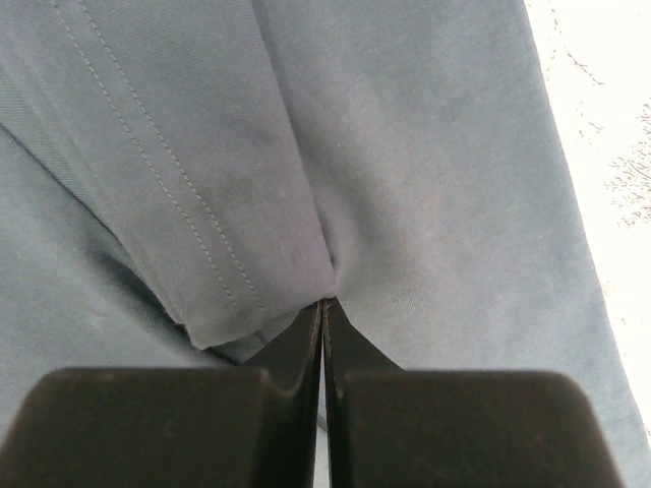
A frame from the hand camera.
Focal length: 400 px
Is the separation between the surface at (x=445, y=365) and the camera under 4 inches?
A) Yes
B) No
B) No
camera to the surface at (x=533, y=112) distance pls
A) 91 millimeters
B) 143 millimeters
B) 143 millimeters
